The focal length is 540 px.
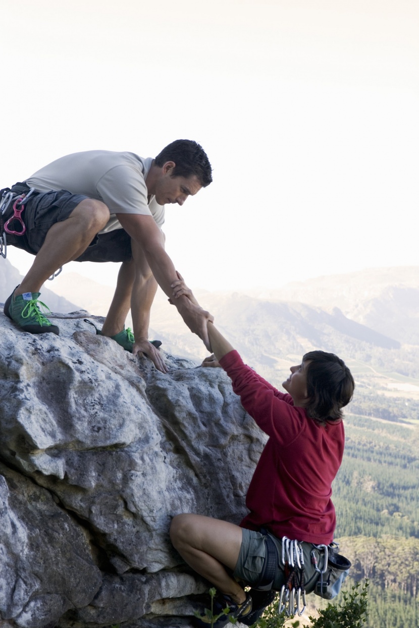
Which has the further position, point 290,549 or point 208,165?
point 208,165

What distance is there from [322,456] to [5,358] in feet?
9.86

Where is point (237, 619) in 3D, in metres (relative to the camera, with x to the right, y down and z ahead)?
(0.26, 2.86, 5.08)

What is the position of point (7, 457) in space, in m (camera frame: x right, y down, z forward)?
(-1.71, 1.21, 4.58)

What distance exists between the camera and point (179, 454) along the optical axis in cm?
574

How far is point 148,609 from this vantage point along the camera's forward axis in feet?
16.5

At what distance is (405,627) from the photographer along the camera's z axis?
6906 cm

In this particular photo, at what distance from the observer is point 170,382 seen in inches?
244

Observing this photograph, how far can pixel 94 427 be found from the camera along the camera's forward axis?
4875 mm

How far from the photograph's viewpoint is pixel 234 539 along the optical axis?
189 inches

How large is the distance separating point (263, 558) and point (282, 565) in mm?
194

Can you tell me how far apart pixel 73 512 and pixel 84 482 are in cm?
31

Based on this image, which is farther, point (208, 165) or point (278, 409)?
point (208, 165)

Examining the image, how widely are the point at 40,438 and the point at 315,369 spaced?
253 cm

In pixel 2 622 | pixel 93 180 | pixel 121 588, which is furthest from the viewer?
pixel 93 180

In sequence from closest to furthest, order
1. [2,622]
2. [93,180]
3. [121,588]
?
[2,622] → [121,588] → [93,180]

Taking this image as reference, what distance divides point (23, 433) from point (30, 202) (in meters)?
2.59

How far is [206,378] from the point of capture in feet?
21.0

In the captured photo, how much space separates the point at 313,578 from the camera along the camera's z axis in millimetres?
4914

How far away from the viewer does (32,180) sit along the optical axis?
241 inches

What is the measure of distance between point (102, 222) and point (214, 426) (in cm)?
251

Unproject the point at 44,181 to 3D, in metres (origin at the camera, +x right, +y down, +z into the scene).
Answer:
(-1.85, -1.49, 6.10)
